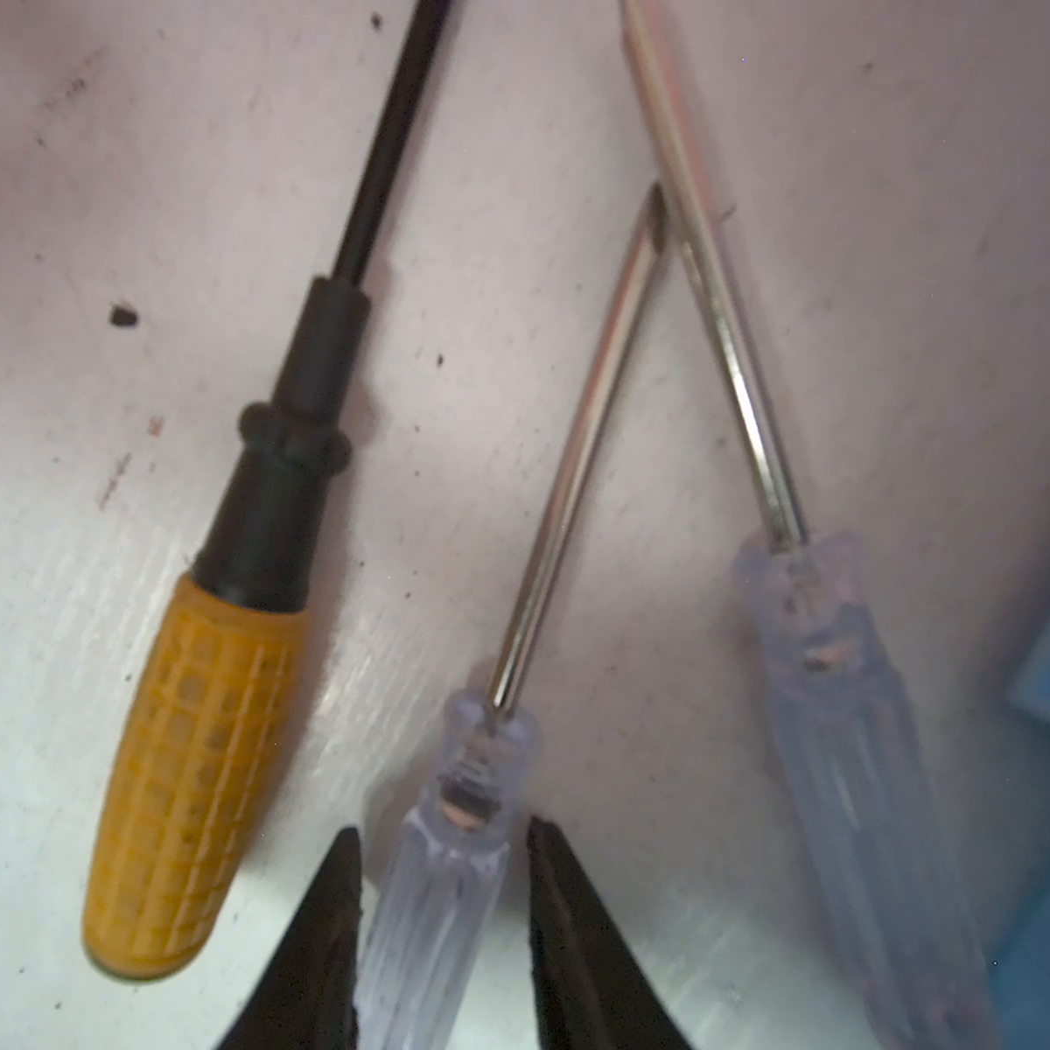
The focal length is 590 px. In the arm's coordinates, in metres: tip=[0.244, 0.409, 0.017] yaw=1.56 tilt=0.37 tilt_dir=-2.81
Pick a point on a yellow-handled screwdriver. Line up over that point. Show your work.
Yellow-handled screwdriver: at (193, 773)
Going straight down, the gripper lands at: (430, 859)
Offset right in the picture ≈ -0.030 m
Offset up in the picture ≈ 0.021 m
Picture right, in the arm's axes = (cos(yaw), sin(yaw)) = (cos(1.56), sin(1.56)) = (0.011, 1.000)
Picture up, in the arm's axes = (-sin(yaw), cos(yaw)) = (-1.000, 0.011)
Move = offset right × picture right + offset up × picture up = -0.030 × (0.011, 1.000) + 0.021 × (-1.000, 0.011) = (-0.021, -0.030) m
Goal = tip + move = (0.244, 0.409) + (-0.021, -0.030) = (0.223, 0.379) m
Distance to move = √((-0.021)² + (-0.030)²) = 0.037 m
Already lined up (within 0.02 m)? 0.037 ≥ 0.02, so no
